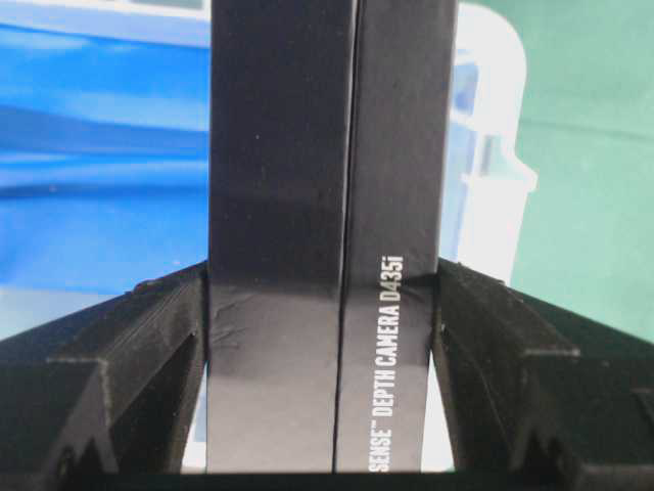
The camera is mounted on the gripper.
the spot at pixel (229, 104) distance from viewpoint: 0.126 metres
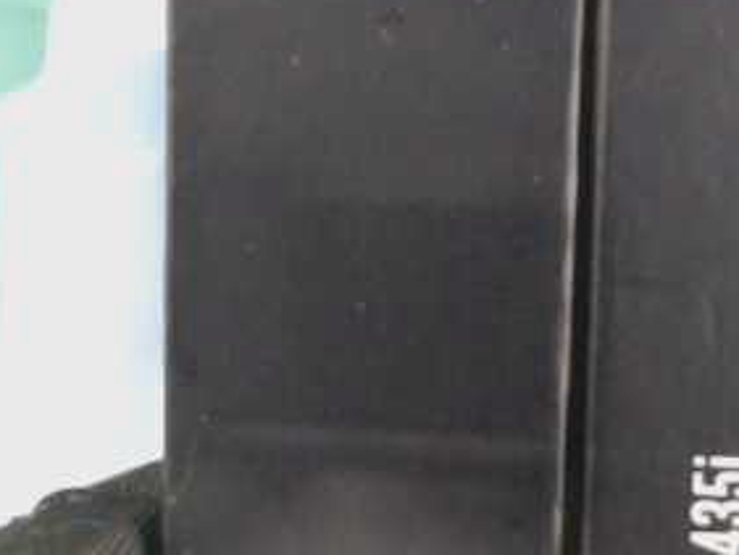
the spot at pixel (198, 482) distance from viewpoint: 0.120 metres
